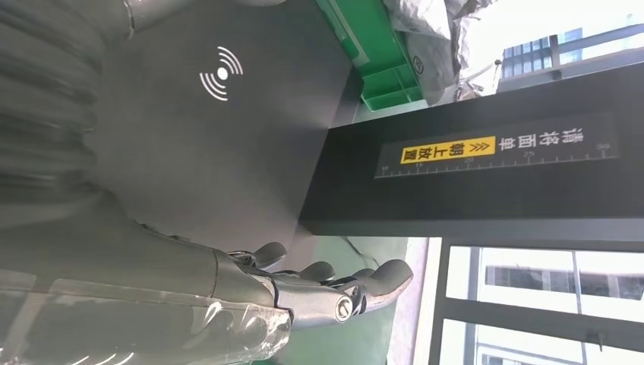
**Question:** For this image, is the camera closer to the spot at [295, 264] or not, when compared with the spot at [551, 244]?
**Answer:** Yes.

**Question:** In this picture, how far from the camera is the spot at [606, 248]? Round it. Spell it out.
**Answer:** Nine feet.

